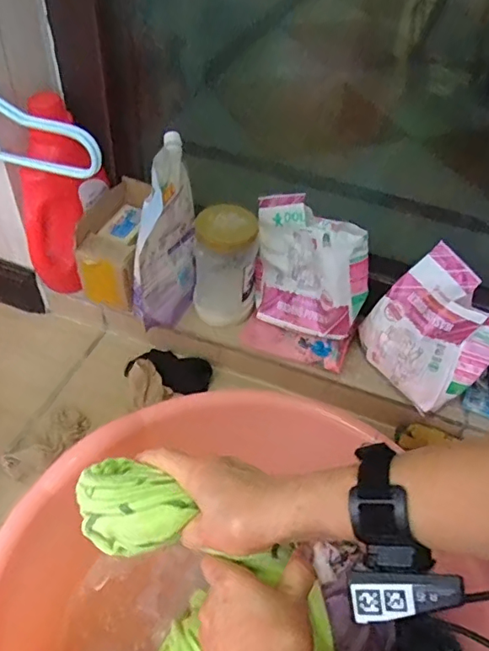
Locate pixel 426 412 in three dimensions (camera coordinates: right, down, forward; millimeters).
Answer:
(265, 127, 762)

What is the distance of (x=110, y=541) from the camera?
1.374 feet

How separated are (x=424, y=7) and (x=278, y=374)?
1.852 metres

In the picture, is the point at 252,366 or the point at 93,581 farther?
the point at 252,366

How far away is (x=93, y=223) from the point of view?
0.854 m

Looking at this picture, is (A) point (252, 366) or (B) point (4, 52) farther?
(A) point (252, 366)

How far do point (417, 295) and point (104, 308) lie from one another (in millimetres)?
515

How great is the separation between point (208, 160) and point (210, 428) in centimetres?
79.8

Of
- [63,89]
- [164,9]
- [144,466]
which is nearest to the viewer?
[144,466]

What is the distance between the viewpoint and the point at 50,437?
2.527 feet

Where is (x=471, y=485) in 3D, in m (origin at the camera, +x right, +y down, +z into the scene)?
(0.126, 0.089, 0.290)

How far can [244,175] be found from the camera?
1236 mm

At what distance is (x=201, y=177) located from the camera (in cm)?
127.6

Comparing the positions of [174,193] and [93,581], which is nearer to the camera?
[93,581]

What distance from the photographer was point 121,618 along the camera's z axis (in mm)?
593

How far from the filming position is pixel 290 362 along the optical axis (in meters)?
0.825

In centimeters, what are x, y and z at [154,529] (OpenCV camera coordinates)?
(-6.7, 15.3, 39.6)

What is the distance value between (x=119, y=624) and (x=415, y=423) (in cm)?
48.8

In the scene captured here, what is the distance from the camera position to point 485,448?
0.293 m

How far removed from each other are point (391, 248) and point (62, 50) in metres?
0.755

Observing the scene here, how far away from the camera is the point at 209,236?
2.523ft

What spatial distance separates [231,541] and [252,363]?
510 mm

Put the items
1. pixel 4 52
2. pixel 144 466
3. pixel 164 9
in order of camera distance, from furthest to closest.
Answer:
pixel 164 9, pixel 4 52, pixel 144 466
